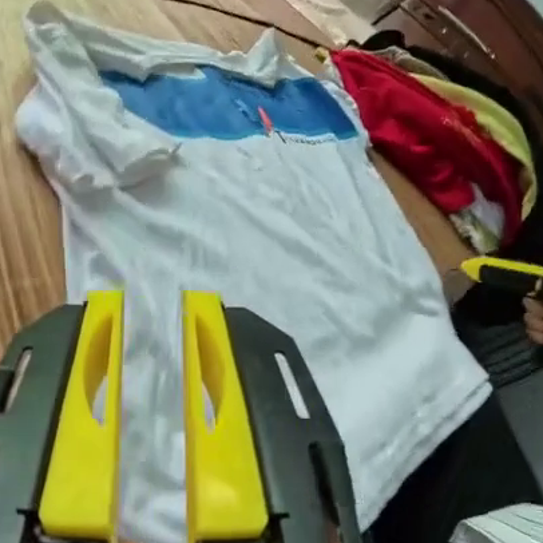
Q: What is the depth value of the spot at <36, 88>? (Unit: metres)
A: about 0.374 m
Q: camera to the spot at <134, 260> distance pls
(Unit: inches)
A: about 13.5 in
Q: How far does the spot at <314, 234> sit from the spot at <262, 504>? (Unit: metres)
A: about 0.469 m
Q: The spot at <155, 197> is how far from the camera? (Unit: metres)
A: about 0.395 m
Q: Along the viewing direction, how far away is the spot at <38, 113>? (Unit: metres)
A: about 0.333 m
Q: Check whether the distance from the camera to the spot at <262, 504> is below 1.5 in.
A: no
